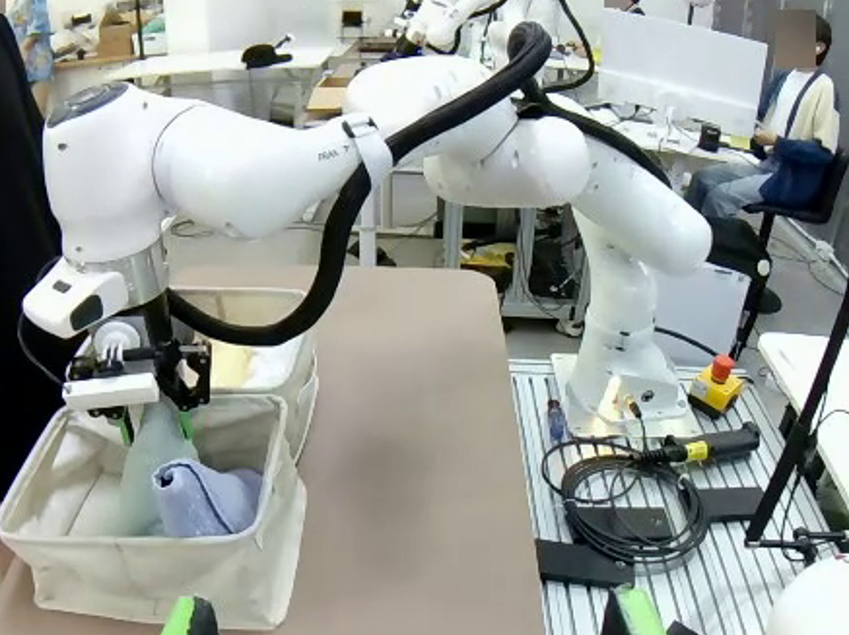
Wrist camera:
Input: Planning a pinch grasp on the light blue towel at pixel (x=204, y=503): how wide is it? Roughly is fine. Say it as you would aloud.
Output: two inches
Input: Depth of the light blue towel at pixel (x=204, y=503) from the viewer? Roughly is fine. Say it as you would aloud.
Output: twenty-three inches
